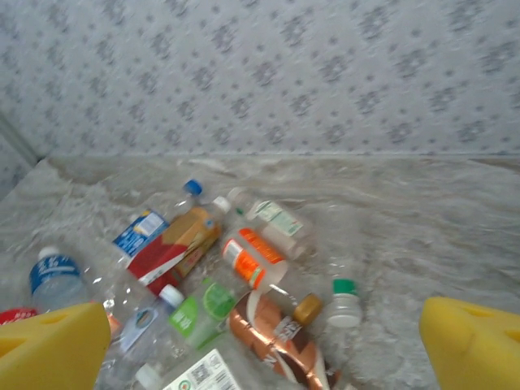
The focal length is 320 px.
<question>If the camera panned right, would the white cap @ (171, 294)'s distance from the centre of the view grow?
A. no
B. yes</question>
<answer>B</answer>
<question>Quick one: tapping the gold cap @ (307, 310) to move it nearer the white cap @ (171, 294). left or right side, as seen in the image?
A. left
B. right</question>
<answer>B</answer>
